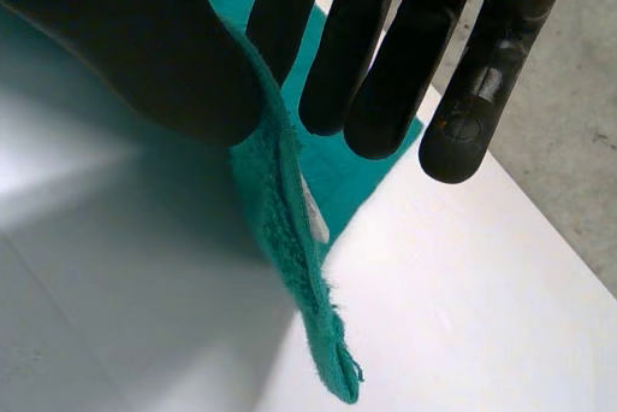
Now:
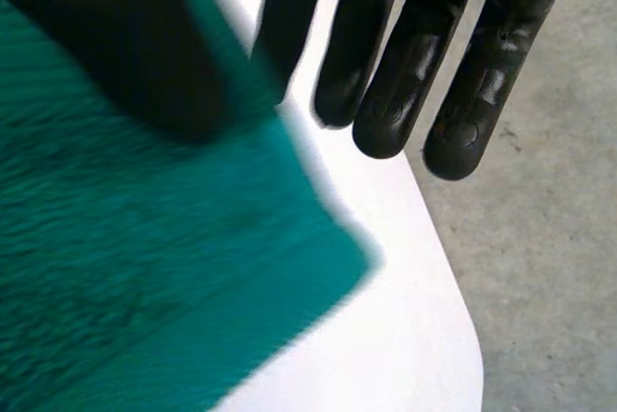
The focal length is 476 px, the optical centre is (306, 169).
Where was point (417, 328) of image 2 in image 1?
[577, 320]
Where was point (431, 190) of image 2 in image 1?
[546, 203]
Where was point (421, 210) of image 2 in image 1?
[544, 222]
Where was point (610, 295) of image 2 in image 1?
out of view
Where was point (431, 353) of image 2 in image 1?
[597, 340]
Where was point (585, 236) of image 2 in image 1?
out of view
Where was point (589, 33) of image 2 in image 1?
out of view
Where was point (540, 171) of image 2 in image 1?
out of view
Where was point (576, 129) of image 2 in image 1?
out of view
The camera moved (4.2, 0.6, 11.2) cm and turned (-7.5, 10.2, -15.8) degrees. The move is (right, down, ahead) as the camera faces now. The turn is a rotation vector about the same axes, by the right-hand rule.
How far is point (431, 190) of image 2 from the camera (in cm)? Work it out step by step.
In image 1: (546, 203)
Lens distortion: small
Without the rotation = (546, 203) rotated by (7.5, -10.2, 15.8) degrees = (439, 189)
Parallax in x = 439 − 431 = 8 px, too small to triangulate
Depth by eye ≈ 52.4 cm
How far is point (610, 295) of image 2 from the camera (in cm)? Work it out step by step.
In image 1: out of view, so can't triangulate
Depth by eye ≈ 48.1 cm
